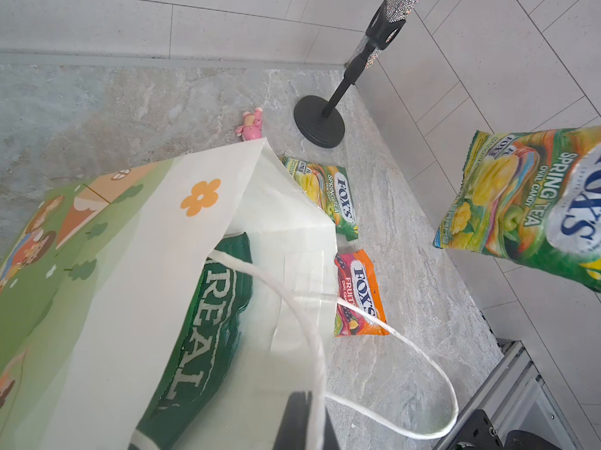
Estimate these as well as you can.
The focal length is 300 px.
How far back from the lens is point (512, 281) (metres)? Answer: Roughly 0.633 m from the viewpoint.
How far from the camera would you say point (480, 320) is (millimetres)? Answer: About 621 mm.
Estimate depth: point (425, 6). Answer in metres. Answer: That's 0.643 m.
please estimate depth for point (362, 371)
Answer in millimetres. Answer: Around 450 mm.
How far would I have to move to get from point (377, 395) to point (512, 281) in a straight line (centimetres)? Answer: Estimated: 41.3 cm.
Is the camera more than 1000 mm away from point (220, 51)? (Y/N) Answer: N
